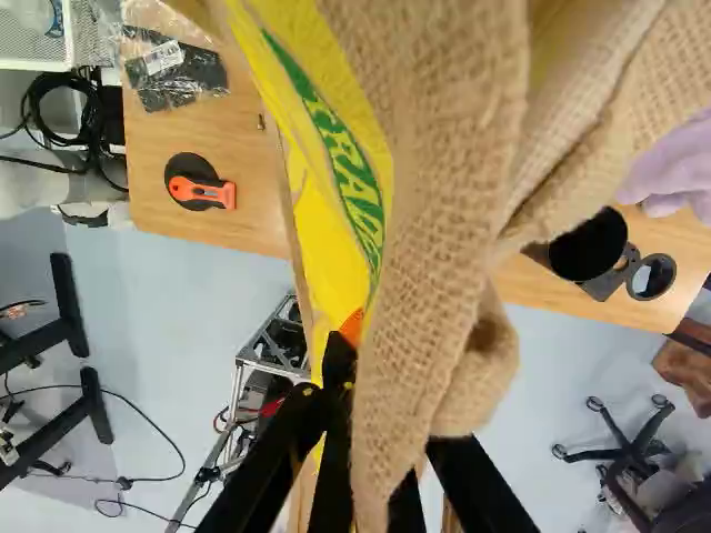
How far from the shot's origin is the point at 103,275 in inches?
49.71

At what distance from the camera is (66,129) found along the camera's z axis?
62.1cm

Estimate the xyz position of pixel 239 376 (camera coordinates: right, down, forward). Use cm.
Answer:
(-32.5, 26.0, 69.1)

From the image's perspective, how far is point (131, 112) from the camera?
399 millimetres

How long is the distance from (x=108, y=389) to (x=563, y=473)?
107.41 inches

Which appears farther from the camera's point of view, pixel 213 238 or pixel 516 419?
pixel 516 419

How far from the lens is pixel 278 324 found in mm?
860

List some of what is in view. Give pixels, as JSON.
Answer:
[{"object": "bag", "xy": [439, 146]}]

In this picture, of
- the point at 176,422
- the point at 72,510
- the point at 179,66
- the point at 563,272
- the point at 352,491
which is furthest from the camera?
the point at 72,510

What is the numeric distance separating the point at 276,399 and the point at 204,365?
0.932 m

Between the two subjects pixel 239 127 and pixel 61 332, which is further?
pixel 61 332

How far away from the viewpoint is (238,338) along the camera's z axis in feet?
4.416

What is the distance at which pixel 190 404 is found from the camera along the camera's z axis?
4.947ft

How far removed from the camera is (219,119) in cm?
40.0

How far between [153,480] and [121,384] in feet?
2.714

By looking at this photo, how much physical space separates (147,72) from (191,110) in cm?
6.8

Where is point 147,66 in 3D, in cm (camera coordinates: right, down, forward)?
(-30.6, -29.7, 36.5)

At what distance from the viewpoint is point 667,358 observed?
1.248 m
